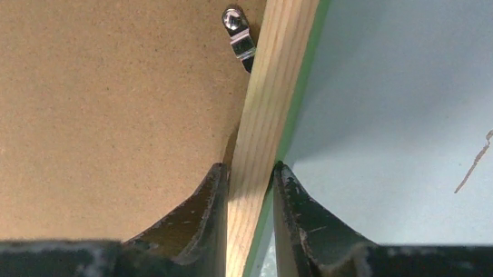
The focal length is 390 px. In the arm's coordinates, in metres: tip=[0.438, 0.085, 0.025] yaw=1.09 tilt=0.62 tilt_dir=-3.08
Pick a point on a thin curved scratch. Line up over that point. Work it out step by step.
Thin curved scratch: at (492, 132)
Going straight down, the gripper lands at: (258, 167)
Error right in the image: about 0.078 m
Error up in the image: about 0.024 m
Image right, in the arm's axes = (cos(yaw), sin(yaw)) = (cos(1.09), sin(1.09)) = (0.462, 0.887)
Image up, in the arm's axes = (-sin(yaw), cos(yaw)) = (-0.887, 0.462)
Move = error right * image right + error up * image up = 0.078 * (0.462, 0.887) + 0.024 * (-0.887, 0.462) = (0.015, 0.080) m
New position = tip + move = (0.438, 0.085) + (0.015, 0.080) = (0.453, 0.165) m
Distance to move = sqrt(0.015^2 + 0.080^2) = 0.081 m
Lined up before moving (within 0.02 m)? 0.081 >= 0.02, so no
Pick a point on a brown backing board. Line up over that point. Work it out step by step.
Brown backing board: at (56, 79)
Going straight down, the gripper lands at: (258, 167)
Error right in the image: about -0.089 m
Error up in the image: about 0.030 m
Image right, in the arm's axes = (cos(yaw), sin(yaw)) = (cos(1.09), sin(1.09)) = (0.462, 0.887)
Image up, in the arm's axes = (-sin(yaw), cos(yaw)) = (-0.887, 0.462)
Move = error right * image right + error up * image up = -0.089 * (0.462, 0.887) + 0.030 * (-0.887, 0.462) = (-0.068, -0.065) m
New position = tip + move = (0.438, 0.085) + (-0.068, -0.065) = (0.370, 0.020) m
Distance to move = sqrt((-0.068)^2 + (-0.065)^2) = 0.094 m
Lined up before moving (within 0.02 m)? 0.094 >= 0.02, so no
